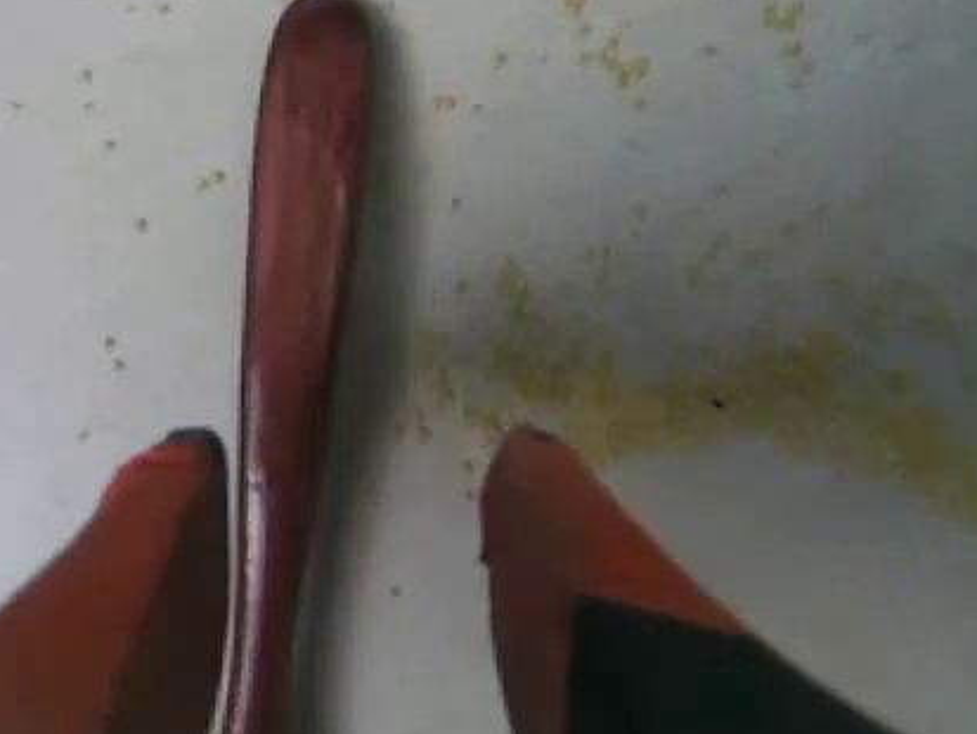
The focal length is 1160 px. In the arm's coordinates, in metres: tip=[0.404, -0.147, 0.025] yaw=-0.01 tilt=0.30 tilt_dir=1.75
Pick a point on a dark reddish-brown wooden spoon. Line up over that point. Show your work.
Dark reddish-brown wooden spoon: at (318, 84)
Going straight down, the gripper lands at: (381, 431)
Gap right in the image ≈ -0.007 m
Gap up in the image ≈ 0.045 m
Image right, in the arm's axes = (cos(yaw), sin(yaw)) = (cos(-0.01), sin(-0.01)) = (1.000, -0.010)
Image up, in the arm's axes = (-sin(yaw), cos(yaw)) = (0.010, 1.000)
Move = gap right × image right + gap up × image up = -0.007 × (1.000, -0.010) + 0.045 × (0.010, 1.000) = (-0.007, 0.045) m
Target = tip + move = (0.404, -0.147) + (-0.007, 0.045) = (0.397, -0.102) m
Distance to move = √((-0.007)² + 0.045²) = 0.046 m
Lined up already (within 0.02 m)? 0.046 ≥ 0.02, so no
